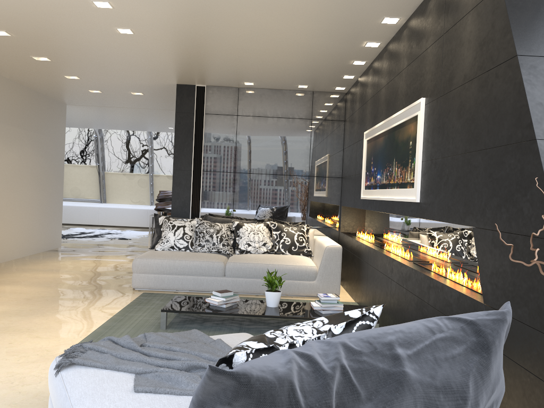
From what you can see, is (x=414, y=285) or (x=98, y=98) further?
(x=98, y=98)

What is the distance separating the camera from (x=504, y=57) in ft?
7.98

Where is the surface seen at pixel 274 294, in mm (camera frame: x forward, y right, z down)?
(4569, 23, 873)

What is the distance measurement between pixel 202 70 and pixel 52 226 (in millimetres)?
4957

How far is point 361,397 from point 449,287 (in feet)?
7.08

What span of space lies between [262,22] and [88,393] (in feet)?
11.7

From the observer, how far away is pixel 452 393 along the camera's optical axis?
1.16 metres

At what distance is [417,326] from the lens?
1.30 metres

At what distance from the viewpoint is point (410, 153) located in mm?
3900

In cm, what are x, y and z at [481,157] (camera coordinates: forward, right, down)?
(264, 117, -26)

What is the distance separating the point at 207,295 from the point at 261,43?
301cm

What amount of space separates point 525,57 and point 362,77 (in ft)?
12.7

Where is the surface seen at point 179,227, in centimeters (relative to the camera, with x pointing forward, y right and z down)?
(646, -127, 32)

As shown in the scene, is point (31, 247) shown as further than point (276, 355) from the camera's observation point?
Yes

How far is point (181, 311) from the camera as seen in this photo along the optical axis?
4.29 metres

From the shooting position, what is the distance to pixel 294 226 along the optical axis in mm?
6876

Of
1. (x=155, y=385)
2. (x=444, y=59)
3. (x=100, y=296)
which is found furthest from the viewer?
(x=100, y=296)

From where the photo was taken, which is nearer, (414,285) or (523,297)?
(523,297)

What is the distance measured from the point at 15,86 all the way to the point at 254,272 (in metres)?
5.10

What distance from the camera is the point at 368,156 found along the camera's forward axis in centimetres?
544

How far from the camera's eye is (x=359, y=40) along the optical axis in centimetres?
480

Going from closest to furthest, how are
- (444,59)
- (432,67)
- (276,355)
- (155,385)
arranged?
(276,355), (155,385), (444,59), (432,67)

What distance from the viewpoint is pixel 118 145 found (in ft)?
48.4
